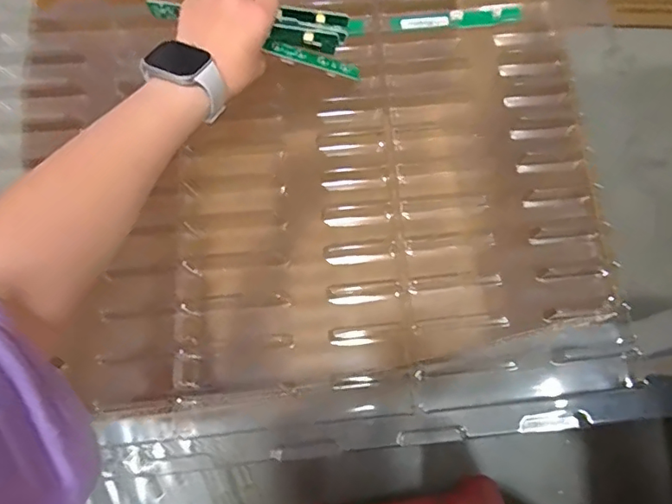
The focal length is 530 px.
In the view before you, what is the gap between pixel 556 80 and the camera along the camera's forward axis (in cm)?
52.0

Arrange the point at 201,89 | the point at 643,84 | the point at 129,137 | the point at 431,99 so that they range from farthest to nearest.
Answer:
the point at 643,84 > the point at 431,99 > the point at 201,89 > the point at 129,137

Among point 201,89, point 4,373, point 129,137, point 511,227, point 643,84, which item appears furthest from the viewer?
point 643,84

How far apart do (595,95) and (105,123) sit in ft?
3.824

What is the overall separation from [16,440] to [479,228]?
0.377 m

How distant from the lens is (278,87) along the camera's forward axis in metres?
0.543

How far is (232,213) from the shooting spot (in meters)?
0.518

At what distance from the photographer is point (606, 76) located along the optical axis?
1.185 meters

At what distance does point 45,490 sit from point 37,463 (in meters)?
0.013

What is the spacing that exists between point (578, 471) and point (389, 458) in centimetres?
34.1

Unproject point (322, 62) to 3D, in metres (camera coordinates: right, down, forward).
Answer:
(-0.012, -0.182, 0.515)

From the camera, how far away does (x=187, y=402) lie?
0.458 m

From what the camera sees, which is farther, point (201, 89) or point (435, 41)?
point (435, 41)

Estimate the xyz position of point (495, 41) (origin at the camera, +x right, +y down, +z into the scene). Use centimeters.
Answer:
(16.7, -22.0, 53.9)

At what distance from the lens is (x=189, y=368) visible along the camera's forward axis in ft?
1.521

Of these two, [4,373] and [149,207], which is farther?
[149,207]

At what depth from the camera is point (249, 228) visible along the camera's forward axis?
51.9 cm

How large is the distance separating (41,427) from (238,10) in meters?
0.349

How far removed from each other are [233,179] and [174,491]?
0.658 meters

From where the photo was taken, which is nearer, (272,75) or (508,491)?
(272,75)

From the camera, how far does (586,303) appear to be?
460 mm

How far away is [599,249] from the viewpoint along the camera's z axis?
1.524 feet

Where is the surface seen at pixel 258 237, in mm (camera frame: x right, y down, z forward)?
(-72, -14, 519)
